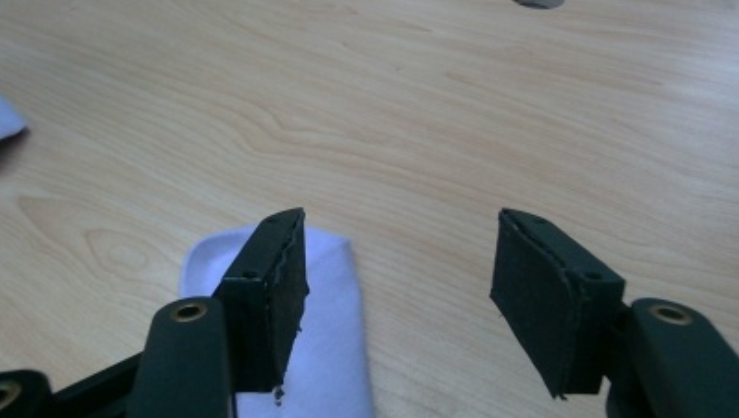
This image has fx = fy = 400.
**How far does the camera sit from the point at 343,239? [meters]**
0.203 meters

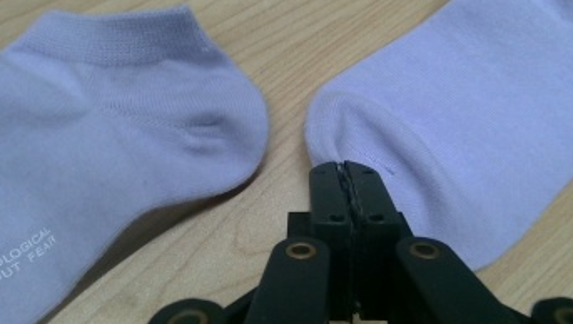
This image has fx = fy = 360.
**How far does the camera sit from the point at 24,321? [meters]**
0.101 meters

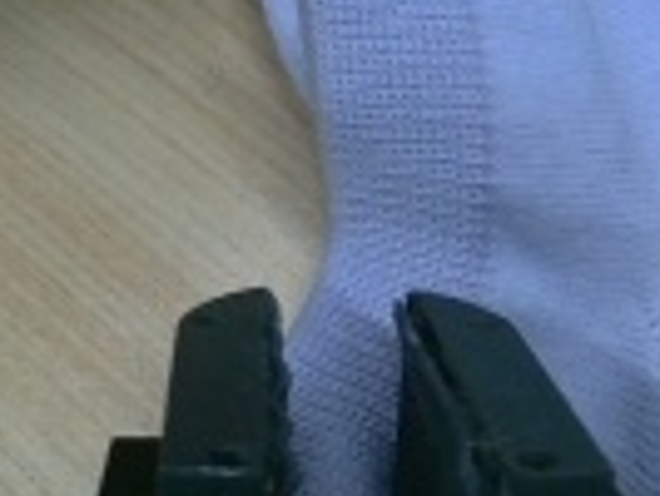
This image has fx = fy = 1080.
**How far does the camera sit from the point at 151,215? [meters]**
0.127 meters

